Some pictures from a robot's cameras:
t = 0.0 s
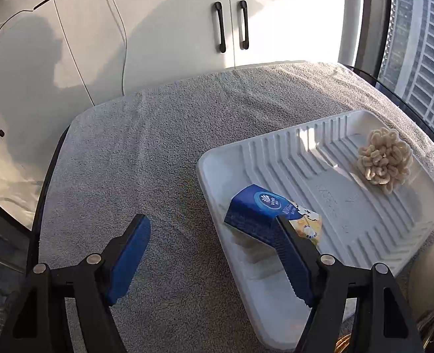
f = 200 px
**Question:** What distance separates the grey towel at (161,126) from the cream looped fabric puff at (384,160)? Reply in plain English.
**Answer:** From the grey towel at (161,126) to the cream looped fabric puff at (384,160) it is 30.5 cm.

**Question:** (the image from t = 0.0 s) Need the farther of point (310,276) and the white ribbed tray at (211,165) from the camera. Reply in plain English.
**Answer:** Of point (310,276) and the white ribbed tray at (211,165), the more remote from the camera is the white ribbed tray at (211,165).

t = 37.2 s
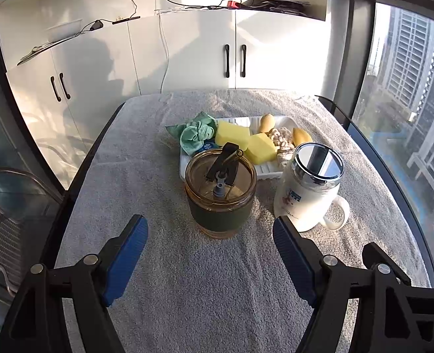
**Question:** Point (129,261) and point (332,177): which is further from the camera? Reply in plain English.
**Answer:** Comparing point (332,177) and point (129,261), the more distant object is point (332,177).

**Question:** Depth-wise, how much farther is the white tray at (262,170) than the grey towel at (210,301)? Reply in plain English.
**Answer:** In this image, the white tray at (262,170) is behind the grey towel at (210,301) by roughly 16.0 cm.

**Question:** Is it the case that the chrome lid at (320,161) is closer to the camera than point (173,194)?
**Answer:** Yes

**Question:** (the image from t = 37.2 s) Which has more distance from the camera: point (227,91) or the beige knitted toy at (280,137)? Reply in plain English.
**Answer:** Comparing the beige knitted toy at (280,137) with point (227,91), the object at greater depth is point (227,91).

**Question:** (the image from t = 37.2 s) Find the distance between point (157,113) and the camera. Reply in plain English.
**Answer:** Along the camera's viewing axis, point (157,113) is 56.1 cm out.

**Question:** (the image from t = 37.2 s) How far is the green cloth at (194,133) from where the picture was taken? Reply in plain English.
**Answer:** As far as I can tell, the green cloth at (194,133) is 36.9 cm from the camera.

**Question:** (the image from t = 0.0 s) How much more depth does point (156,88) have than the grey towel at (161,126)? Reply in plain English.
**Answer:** The additional distance from the camera to point (156,88), beyond the grey towel at (161,126), is 8.2 cm.

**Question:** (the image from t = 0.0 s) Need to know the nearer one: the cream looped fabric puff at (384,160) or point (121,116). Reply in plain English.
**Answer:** Of the cream looped fabric puff at (384,160) and point (121,116), the camera is closer to the cream looped fabric puff at (384,160).

